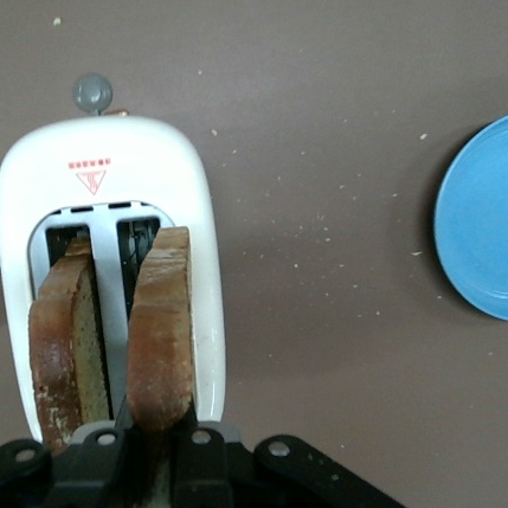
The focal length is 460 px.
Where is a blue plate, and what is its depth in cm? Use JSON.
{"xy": [500, 205], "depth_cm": 43.0}
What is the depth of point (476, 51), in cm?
41.9
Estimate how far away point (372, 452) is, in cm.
46.1
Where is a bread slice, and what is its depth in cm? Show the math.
Pixel: (160, 357)
Edge pixels: (129, 330), (191, 330)
Size in pixels = 191 - 129 = 62 px
Physical size ~ 1.8 cm
Distance from the camera = focal length * physical size / size in pixels = 460 * 1.8 / 62 = 13.4 cm
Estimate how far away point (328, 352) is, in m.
0.447
